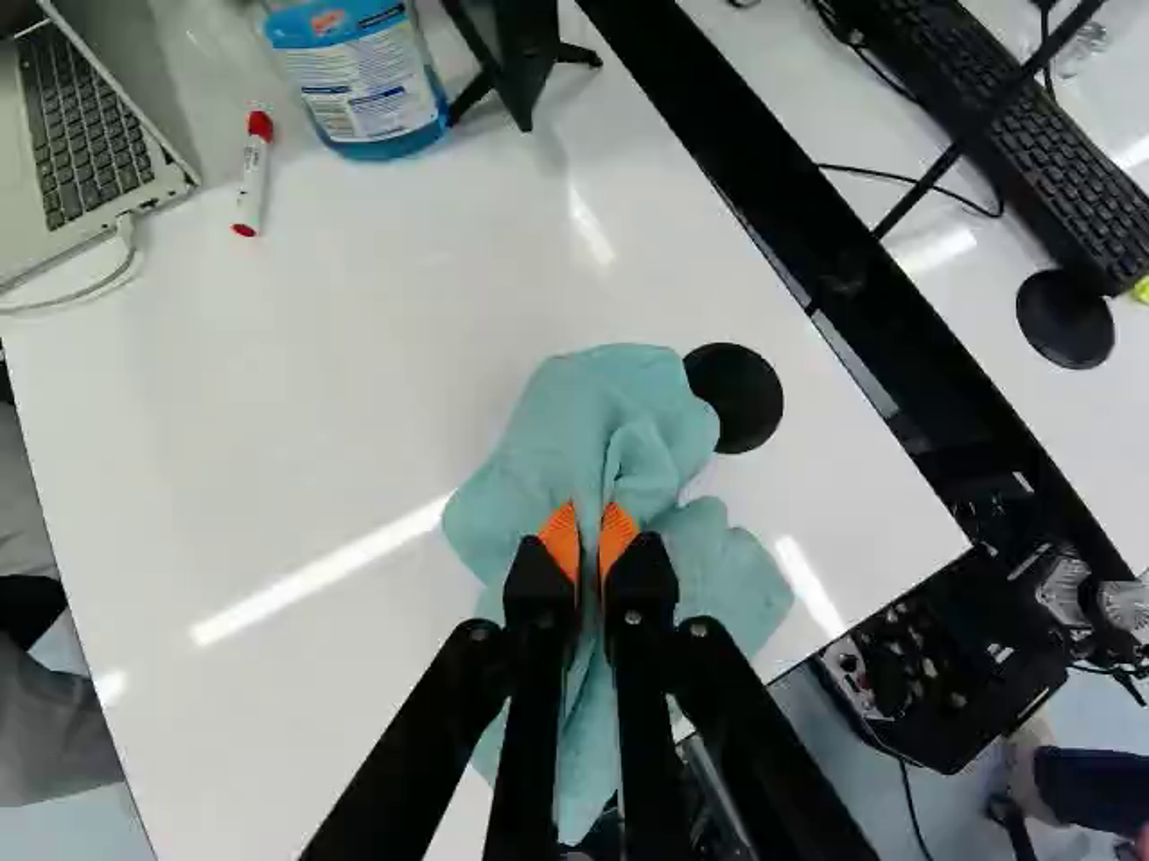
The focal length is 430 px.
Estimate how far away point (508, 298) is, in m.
0.350
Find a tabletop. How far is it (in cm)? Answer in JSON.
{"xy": [359, 433], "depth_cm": 32.5}
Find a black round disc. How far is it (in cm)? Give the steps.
Position in the image: (735, 397)
Opposite edges: (718, 343), (760, 446)
Span in pixels = √((760 − 718)² + (446 − 343)²) = 111 px
Actual span ≈ 8.8 cm
Distance = focal length × actual span ÷ span in pixels = 430 × 8.8 ÷ 111 = 34.1 cm
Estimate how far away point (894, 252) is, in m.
0.357
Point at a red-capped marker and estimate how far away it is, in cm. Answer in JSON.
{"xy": [255, 174], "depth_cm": 35.6}
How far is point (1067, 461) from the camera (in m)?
0.323
